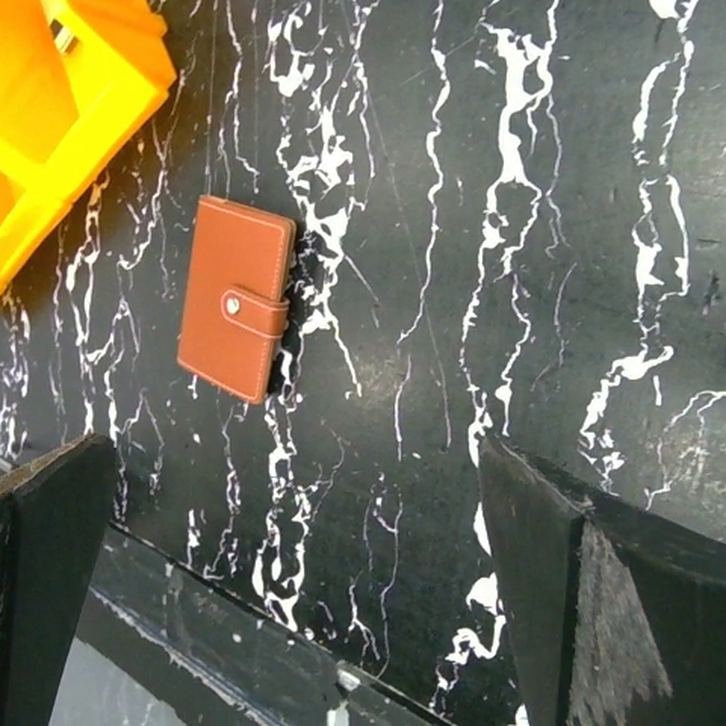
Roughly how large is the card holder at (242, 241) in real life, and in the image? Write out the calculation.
Real size ≈ 10.5 cm
Edge pixels: (223, 389), (250, 208)
Apparent size = √((250 - 223)² + (389 - 208)²) = 183 px
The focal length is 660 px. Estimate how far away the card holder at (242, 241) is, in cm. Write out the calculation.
Depth = focal length × real size / apparent size = 660 × 10.5 / 183 = 37.9 cm
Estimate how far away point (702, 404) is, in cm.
24.3
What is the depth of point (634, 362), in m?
0.256
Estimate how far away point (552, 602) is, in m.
0.102
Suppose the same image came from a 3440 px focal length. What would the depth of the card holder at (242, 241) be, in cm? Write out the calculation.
Depth = focal length × real size / apparent size = 3440 × 10.5 / 183 = 197.4 cm
